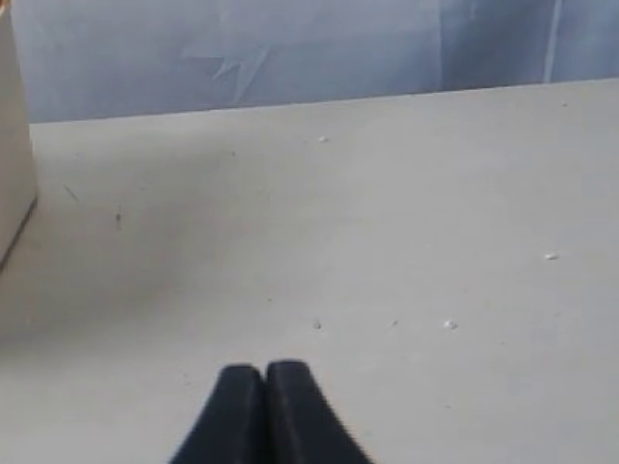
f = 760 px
- What is the distance between the camera and the spot at pixel <45, 139>, in mm? A rough figure will do. Spell it out.
- six hundred fifty-nine millimetres
- what is distance of the spot at pixel <308, 54> to the camera
[mm] A rough figure will do. Spell it out.
- seven hundred eighty-nine millimetres
- How far from the spot at pixel <308, 54> is the spot at pixel <64, 436>, in mm? A rough figure will do. Spell it out.
- five hundred twenty-two millimetres
- Find the depth of the spot at pixel <260, 449>. [mm] A rough figure will do. Spell it out.
- ninety-six millimetres
- Find the distance between the spot at pixel <508, 347> and the camera. [mm] A rough figure will do. Spell it out.
- four hundred eighteen millimetres
- Depth reading at the spot at pixel <64, 436>, in mm? A rough figure will do. Spell it out.
- three hundred sixty-seven millimetres
- camera to the spot at pixel <383, 406> distance pls
[mm] A rough figure will do. Spell it out.
- three hundred eighty-two millimetres
